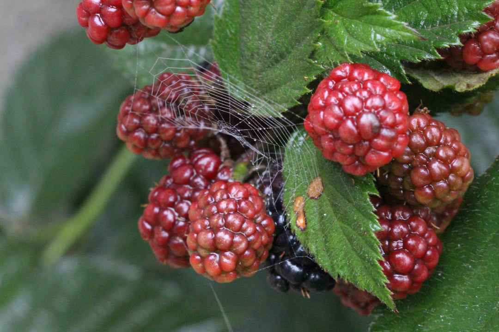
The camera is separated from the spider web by 12 centimetres.
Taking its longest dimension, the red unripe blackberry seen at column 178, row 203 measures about 2 centimetres.
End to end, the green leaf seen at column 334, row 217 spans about 3 centimetres.
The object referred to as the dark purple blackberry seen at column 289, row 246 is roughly 2 centimetres long.
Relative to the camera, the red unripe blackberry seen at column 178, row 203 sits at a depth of 12 centimetres.
